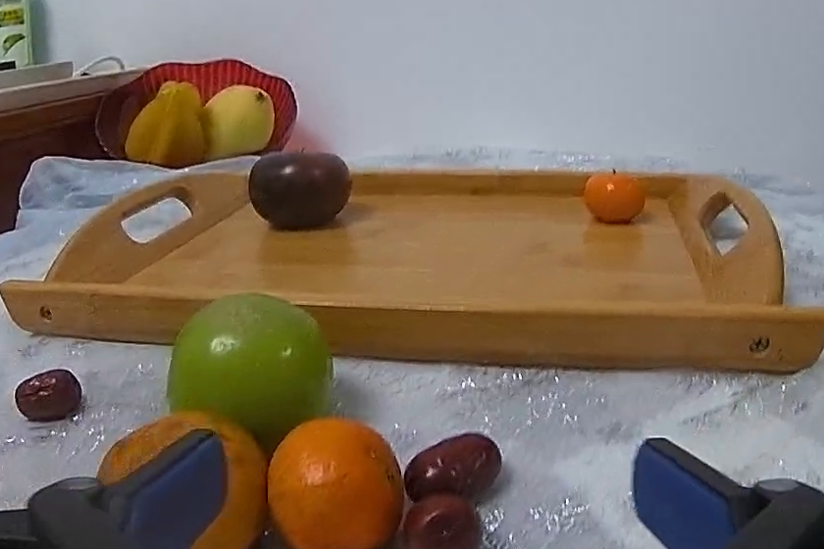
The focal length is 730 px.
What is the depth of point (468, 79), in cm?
81.7
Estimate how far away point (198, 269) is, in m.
0.391
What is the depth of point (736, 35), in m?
0.736
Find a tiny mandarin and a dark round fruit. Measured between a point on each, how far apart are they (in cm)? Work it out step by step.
Tiny mandarin: pixel (615, 196), depth ≈ 42.8 cm
Dark round fruit: pixel (299, 188), depth ≈ 43.6 cm
Difference in the image plane ≈ 19.0 cm
Depth difference = 43.6 - 42.8 = 0.8 cm
Distance = √(difference in the image plane² + depth difference²) = √(19.0² + 0.8²) = 19.0 cm
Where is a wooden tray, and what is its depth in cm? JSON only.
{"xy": [463, 328], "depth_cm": 28.0}
